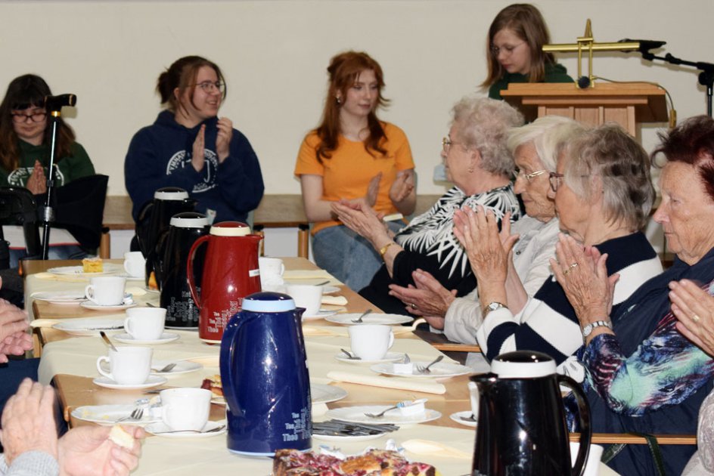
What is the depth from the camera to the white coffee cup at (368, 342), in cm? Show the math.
Edges: (349, 338), (393, 338)
Real span across the view ≈ 9.3 cm
Span in the image = 393 − 349 = 44 px
Focal length ≈ 1750 px
Depth = focal length × real span / span in the image = 1750 × 9.3 / 44 = 369.9 cm
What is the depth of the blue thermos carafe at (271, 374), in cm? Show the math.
Edges: (257, 293), (272, 456)
Real span across the view ≈ 28.2 cm
Span in the image = √((272 − 257)² + (456 − 293)²) = 164 px
Depth = focal length × real span / span in the image = 1750 × 28.2 / 164 = 300.9 cm
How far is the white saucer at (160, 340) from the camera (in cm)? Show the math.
Edges: (114, 340), (180, 337)
Real span across the view ≈ 14.5 cm
Span in the image = √((180 − 114)² + (340 − 337)²) = 66 px
Depth = focal length × real span / span in the image = 1750 × 14.5 / 66 = 384.5 cm
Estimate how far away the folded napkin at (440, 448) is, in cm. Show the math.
Edges: (401, 445), (471, 454)
Real span across the view ≈ 12.2 cm
Span in the image = √((471 − 401)² + (454 − 445)²) = 71 px
Depth = focal length × real span / span in the image = 1750 × 12.2 / 71 = 300.7 cm
